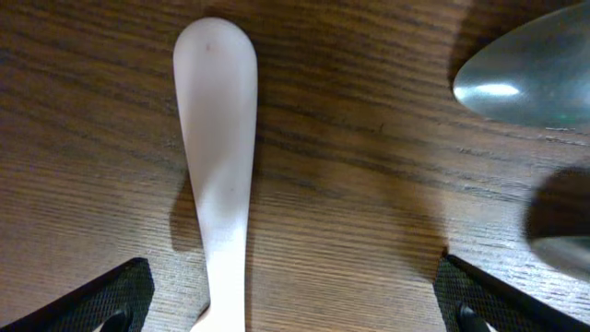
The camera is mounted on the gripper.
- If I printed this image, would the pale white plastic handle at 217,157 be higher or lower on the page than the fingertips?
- In the image, the pale white plastic handle at 217,157 appears higher than the fingertips.
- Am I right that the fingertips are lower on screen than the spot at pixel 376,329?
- No.
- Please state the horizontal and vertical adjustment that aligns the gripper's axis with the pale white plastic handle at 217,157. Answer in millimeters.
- Go 21 mm to the left and 37 mm up.
